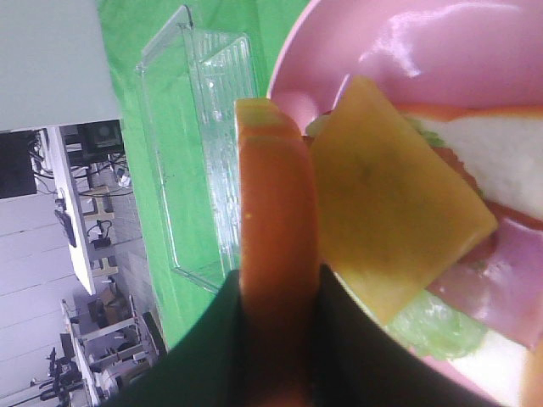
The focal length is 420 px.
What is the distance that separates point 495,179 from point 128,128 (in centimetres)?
56.4

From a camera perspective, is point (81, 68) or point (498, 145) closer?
point (498, 145)

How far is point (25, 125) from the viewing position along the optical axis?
611mm

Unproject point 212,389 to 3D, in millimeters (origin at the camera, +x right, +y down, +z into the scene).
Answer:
(-9, 30, 64)

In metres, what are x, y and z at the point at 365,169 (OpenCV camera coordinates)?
(0.037, -0.008, 0.169)

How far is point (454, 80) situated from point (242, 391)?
0.14m

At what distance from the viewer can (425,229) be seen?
150 mm

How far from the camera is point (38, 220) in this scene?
3.36 m

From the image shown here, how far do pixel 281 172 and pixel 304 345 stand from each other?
0.04 meters

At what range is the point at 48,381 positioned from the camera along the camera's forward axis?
3.39m

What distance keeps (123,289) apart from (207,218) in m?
3.73

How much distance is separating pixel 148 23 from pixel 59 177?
1.48m

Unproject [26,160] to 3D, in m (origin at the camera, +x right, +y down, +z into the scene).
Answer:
(-1.087, -0.123, 1.902)

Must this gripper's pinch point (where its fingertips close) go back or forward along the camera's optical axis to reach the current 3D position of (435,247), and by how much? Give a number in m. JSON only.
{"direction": "forward", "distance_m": 0.027}

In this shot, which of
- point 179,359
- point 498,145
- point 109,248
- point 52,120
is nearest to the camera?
point 179,359

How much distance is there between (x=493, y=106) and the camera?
0.492ft

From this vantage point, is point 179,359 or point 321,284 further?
point 321,284

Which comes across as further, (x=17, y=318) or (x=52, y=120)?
(x=17, y=318)

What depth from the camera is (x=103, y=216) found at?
3.64 metres

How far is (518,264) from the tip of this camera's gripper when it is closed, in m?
0.08

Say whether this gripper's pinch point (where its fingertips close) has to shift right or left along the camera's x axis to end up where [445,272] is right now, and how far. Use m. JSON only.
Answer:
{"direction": "right", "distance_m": 0.061}

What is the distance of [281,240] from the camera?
8.9 cm

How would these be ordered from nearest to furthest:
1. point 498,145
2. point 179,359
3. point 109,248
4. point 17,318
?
point 179,359, point 498,145, point 109,248, point 17,318

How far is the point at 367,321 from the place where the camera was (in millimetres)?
88

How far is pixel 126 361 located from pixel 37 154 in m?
1.94

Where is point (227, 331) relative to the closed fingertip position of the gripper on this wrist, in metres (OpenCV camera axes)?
(-0.009, -0.003, -0.037)

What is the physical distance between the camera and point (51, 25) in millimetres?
618
